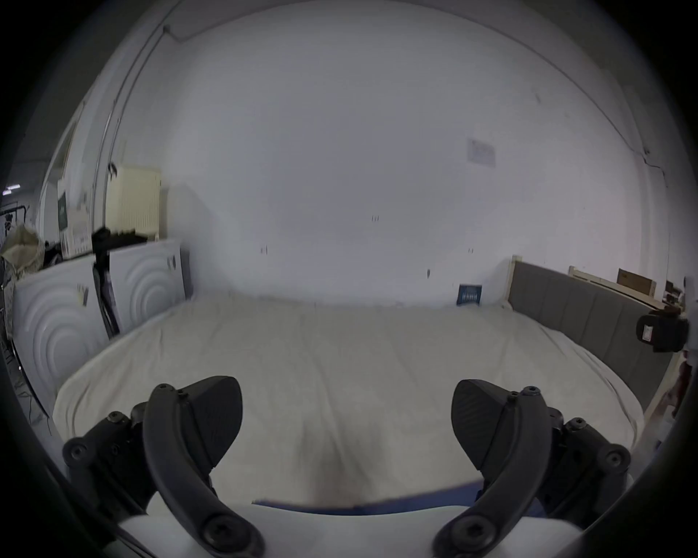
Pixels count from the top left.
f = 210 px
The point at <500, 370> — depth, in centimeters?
50.6
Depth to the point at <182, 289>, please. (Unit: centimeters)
108.5
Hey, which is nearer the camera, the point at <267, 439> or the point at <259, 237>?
point at <267, 439>
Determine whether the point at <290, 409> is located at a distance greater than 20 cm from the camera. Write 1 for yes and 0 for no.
1
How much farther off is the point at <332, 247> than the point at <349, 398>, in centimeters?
68.6
